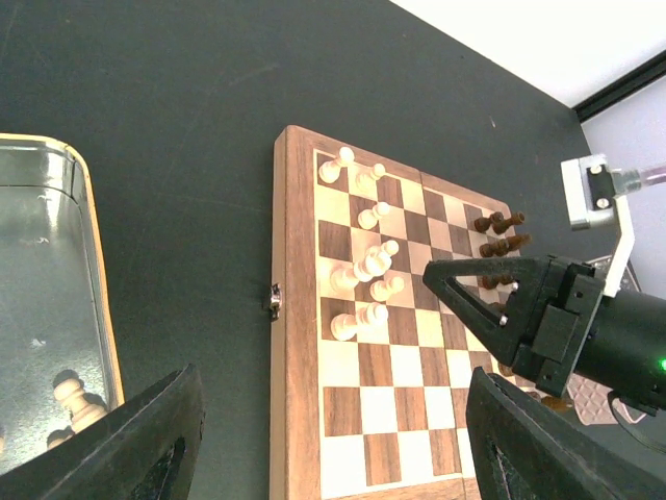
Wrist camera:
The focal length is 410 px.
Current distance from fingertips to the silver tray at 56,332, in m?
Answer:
about 0.192 m
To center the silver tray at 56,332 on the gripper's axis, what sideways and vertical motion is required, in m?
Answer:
left 0.151 m and down 0.061 m
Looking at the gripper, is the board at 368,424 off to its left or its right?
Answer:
right
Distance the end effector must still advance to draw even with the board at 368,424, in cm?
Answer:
about 12.6 cm
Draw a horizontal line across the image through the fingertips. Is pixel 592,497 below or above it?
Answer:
below
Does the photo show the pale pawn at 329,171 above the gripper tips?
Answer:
yes
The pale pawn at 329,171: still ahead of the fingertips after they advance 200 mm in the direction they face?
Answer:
yes
